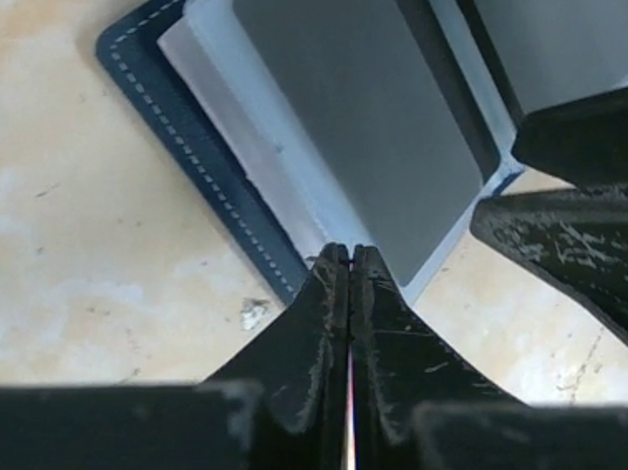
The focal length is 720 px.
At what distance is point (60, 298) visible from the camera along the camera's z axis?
0.563 feet

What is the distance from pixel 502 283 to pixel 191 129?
11.4 cm

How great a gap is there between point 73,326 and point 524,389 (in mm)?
150

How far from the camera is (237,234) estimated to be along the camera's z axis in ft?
0.596

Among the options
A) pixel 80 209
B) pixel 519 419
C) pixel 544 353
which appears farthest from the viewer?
pixel 544 353

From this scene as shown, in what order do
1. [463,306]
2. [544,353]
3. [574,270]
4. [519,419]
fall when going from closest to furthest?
[519,419] → [574,270] → [463,306] → [544,353]

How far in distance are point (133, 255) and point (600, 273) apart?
4.19 inches

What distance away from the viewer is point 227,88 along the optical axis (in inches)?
6.37

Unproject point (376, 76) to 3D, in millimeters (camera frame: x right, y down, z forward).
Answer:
(16, -40, 176)

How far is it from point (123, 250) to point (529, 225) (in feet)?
0.312

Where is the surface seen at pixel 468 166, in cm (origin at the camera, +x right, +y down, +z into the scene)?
(4.3, -1.9, 19.7)

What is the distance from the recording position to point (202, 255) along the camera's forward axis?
18.3cm

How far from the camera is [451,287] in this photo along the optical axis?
21.9 cm

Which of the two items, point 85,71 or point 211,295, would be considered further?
point 211,295

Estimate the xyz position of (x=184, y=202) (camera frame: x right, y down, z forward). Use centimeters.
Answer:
(-3.1, -0.8, 17.7)

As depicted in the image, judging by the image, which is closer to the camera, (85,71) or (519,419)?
(519,419)

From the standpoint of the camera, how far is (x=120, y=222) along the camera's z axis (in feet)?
0.564

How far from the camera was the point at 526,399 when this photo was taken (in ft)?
0.809

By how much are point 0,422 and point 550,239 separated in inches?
4.69

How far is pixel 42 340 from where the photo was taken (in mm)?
173

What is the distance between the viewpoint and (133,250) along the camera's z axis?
0.576 ft

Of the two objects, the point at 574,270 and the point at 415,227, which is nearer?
the point at 574,270

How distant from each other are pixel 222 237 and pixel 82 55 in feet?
0.182
